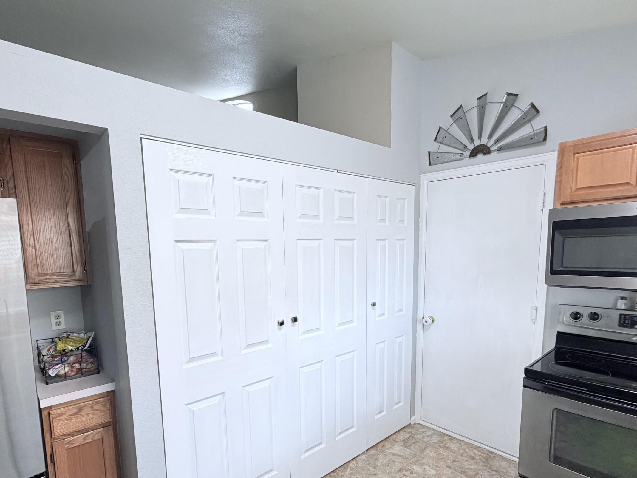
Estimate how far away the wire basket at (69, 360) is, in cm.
201.4
